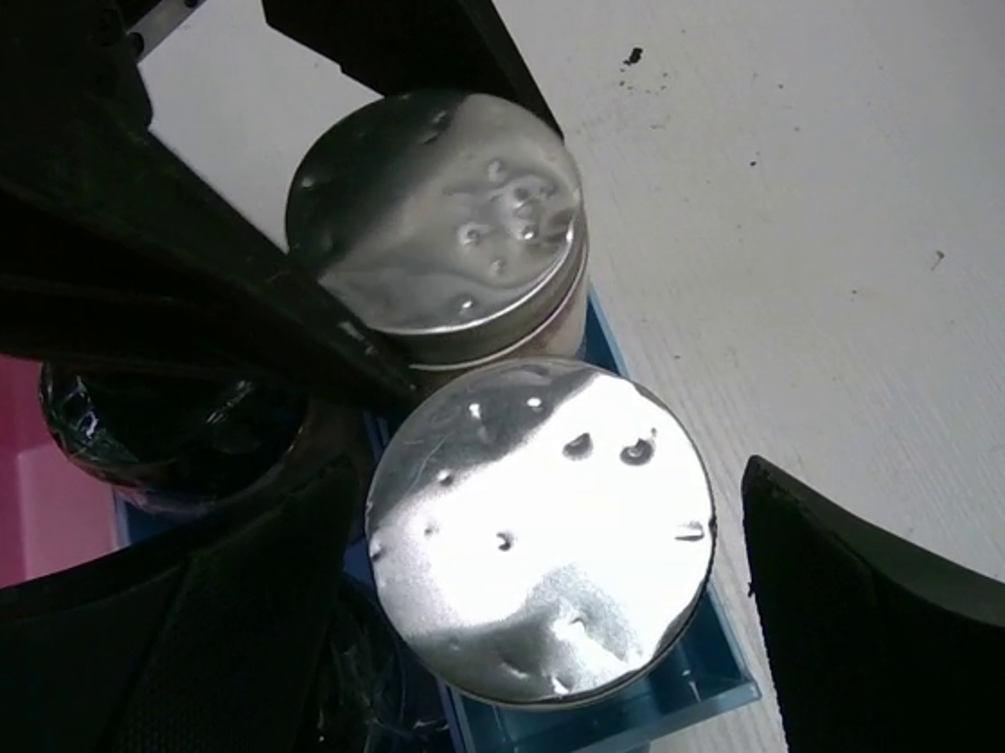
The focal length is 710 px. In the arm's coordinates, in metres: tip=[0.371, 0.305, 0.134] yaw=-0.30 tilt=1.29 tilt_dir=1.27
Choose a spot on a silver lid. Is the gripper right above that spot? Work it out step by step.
Silver lid: at (437, 203)
Going straight down, the gripper lands at: (546, 471)
Error right in the picture ≈ -0.021 m
Error up in the picture ≈ 0.040 m
Picture right, in the arm's axes = (cos(yaw), sin(yaw)) = (cos(-0.30), sin(-0.30)) = (0.955, -0.296)
Picture up, in the arm's axes = (-sin(yaw), cos(yaw)) = (0.296, 0.955)
Move = error right × picture right + error up × picture up = -0.021 × (0.955, -0.296) + 0.040 × (0.296, 0.955) = (-0.008, 0.044) m
Target = tip + move = (0.371, 0.305) + (-0.008, 0.044) = (0.363, 0.349) m
Length of the move = √((-0.008)² + 0.044²) = 0.045 m
Lined up (within 0.02 m)? 0.045 ≥ 0.02, so no
